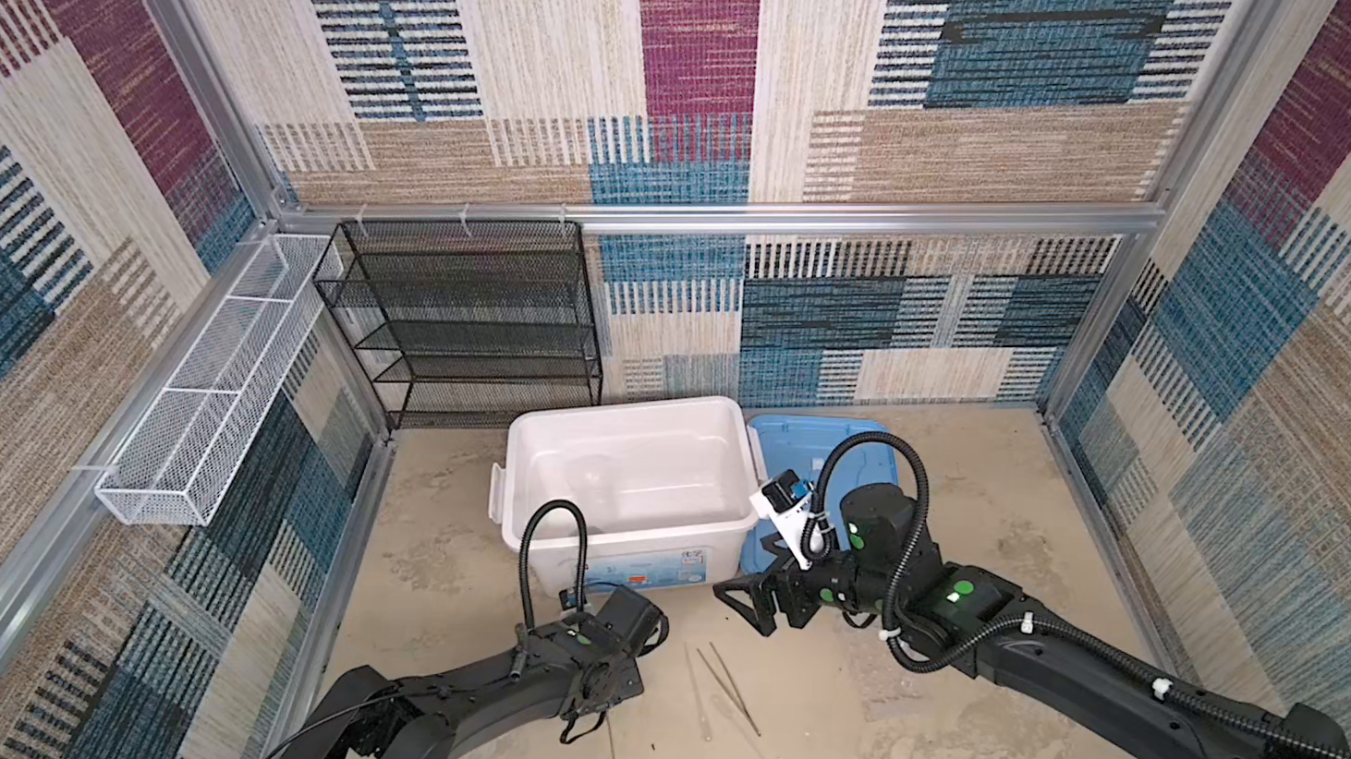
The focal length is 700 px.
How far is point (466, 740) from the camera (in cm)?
51.1
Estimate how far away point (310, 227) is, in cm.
95.0
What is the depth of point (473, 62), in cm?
82.4
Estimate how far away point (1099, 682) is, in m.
0.49
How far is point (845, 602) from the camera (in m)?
0.67
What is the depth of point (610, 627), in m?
0.73
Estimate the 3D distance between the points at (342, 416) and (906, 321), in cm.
94.3
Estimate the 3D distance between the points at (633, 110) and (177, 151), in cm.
52.4
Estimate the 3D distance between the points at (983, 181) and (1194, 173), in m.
0.26
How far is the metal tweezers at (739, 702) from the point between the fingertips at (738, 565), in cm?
22.7
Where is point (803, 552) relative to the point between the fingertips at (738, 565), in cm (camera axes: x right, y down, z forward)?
5.6, -2.4, -9.8
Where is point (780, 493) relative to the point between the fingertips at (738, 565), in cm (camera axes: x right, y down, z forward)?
3.3, -8.2, -10.6
